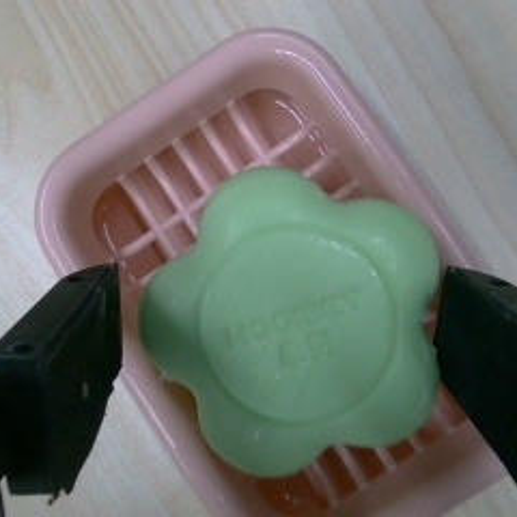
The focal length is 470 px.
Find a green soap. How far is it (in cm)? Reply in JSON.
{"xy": [294, 324], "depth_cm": 9.0}
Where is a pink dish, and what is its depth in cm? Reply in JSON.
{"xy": [89, 184], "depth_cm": 11.6}
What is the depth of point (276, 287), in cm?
9.1
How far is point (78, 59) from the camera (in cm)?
14.8
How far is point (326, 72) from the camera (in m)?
0.110
